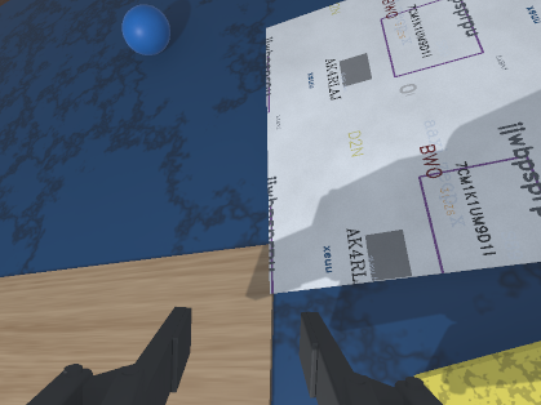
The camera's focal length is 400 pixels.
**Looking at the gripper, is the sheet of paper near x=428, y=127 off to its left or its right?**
Right

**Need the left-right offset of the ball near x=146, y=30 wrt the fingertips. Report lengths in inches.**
3.2 in left

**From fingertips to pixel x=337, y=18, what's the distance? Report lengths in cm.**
22.7 cm

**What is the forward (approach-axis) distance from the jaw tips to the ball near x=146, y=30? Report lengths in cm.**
17.1 cm

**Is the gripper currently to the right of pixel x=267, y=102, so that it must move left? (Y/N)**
N

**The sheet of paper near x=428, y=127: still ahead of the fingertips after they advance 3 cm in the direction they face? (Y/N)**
Y

